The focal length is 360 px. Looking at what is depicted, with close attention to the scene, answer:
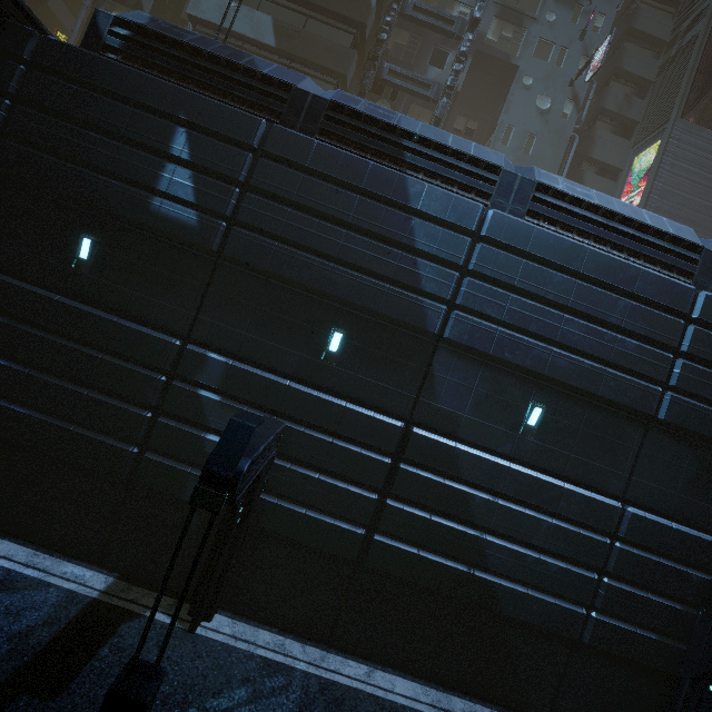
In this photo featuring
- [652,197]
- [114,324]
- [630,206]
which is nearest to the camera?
[114,324]

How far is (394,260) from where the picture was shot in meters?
9.02

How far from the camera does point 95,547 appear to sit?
8.80 metres

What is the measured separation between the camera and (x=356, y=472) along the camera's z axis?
8867mm

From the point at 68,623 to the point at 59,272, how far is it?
7854 mm

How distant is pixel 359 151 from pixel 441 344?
5.58 meters

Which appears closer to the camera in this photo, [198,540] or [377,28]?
[198,540]

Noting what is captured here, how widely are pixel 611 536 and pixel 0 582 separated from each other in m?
14.3

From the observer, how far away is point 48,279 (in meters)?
8.89

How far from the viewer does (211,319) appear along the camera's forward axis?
29.6ft

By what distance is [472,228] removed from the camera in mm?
9109

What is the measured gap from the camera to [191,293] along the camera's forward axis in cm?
902

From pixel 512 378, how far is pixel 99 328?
411 inches

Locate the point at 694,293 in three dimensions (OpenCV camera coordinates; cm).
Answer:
(885, -164, 930)

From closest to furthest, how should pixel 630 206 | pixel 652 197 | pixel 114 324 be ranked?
1. pixel 114 324
2. pixel 630 206
3. pixel 652 197

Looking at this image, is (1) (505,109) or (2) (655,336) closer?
(2) (655,336)

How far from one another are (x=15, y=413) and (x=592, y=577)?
48.7 ft

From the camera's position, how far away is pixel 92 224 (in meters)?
8.96

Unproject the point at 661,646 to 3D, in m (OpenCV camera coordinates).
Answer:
(7.77, 7.41, 9.06)

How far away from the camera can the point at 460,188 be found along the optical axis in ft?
32.3

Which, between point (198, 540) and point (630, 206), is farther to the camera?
point (630, 206)

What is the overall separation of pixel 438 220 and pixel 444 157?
1.96 m

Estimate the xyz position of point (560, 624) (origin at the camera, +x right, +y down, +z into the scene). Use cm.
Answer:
(515, 677, 898)
